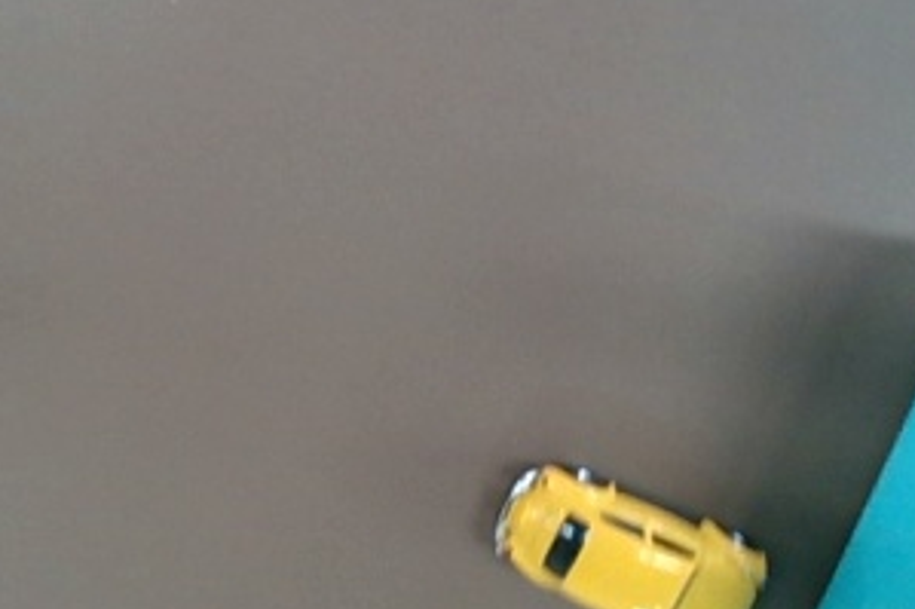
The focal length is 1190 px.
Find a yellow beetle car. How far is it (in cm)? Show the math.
Location: (628, 552)
Opposite edges: (503, 510), (751, 608)
Apparent size = √((751 - 503)² + (608 - 510)²) = 267 px
True size ≈ 10.6 cm
Distance = focal length · true size / apparent size = 1190 · 10.6 / 267 = 47.2 cm
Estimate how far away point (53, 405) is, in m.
0.49
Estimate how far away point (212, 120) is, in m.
0.46
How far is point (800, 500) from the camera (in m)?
0.48
